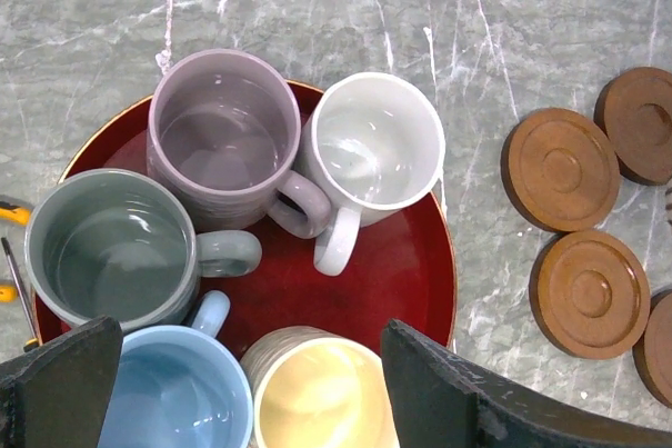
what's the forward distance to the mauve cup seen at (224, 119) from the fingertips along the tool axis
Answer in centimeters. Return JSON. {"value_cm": 22.9}
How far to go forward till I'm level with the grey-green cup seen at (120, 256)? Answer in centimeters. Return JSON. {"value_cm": 14.0}
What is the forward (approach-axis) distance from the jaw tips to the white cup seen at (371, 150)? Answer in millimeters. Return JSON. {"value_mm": 221}
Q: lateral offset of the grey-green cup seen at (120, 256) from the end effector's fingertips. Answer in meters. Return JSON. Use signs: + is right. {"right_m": -0.100}
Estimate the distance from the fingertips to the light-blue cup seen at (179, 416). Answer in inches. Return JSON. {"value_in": 8.0}
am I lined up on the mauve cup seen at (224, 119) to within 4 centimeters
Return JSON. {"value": false}
